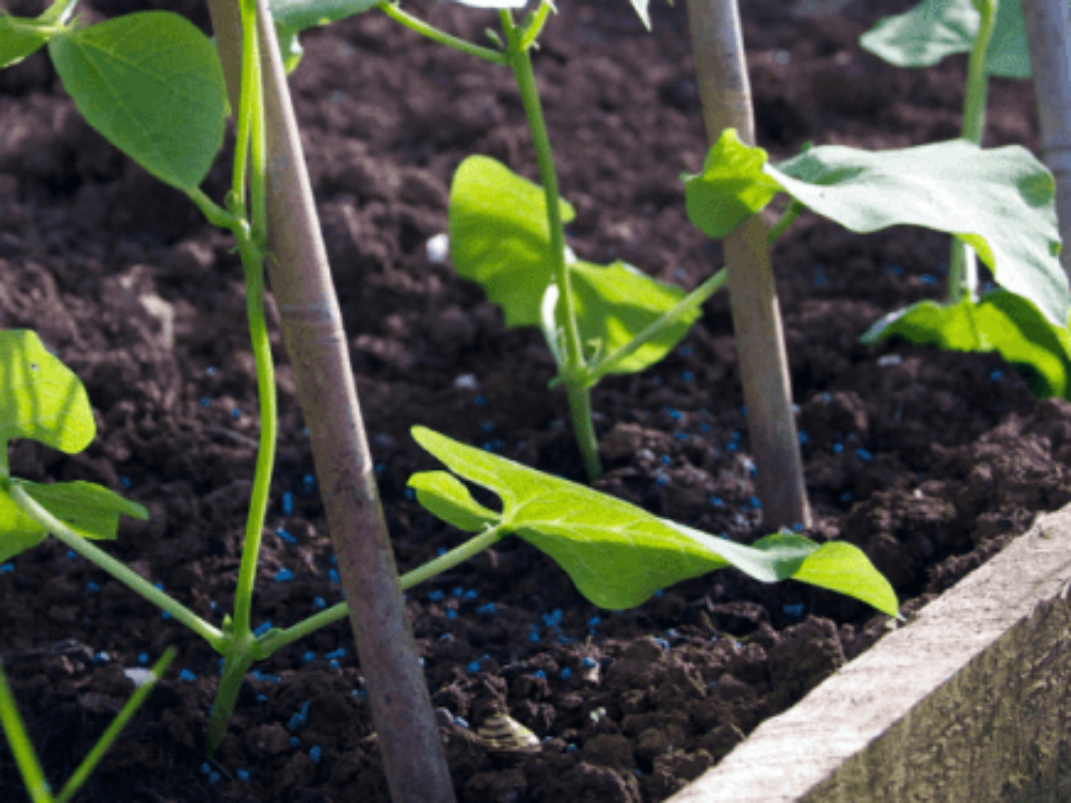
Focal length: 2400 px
**Question:** Which has the bigger maximum extent, the broad heart-shaped leaf at (x=621, y=533) or the plant stem at (x=119, y=567)?
**Answer:** the broad heart-shaped leaf

